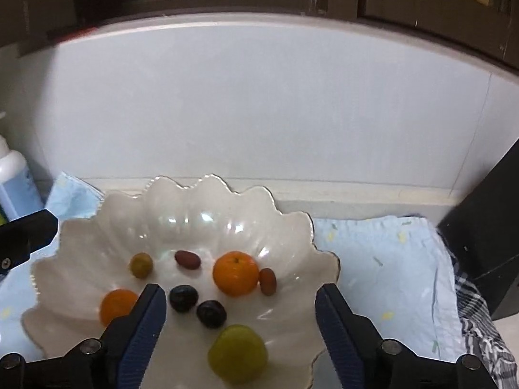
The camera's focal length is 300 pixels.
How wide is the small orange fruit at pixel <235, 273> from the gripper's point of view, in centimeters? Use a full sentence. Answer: For the small orange fruit at pixel <235, 273>, the width is 4.4 cm.
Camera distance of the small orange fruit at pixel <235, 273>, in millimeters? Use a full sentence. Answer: The small orange fruit at pixel <235, 273> has a depth from the camera of 277 mm.
